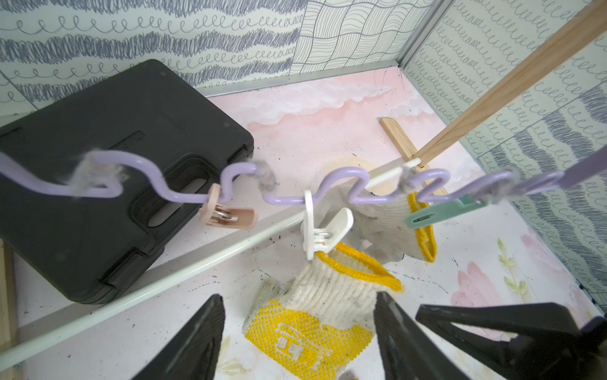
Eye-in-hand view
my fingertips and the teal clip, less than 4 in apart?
No.

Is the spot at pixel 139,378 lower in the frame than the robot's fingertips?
Yes.

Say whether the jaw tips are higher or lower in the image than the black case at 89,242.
Lower.

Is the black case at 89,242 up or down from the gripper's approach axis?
Down.

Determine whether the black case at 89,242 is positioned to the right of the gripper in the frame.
No.

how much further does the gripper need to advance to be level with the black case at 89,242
3.4 in.

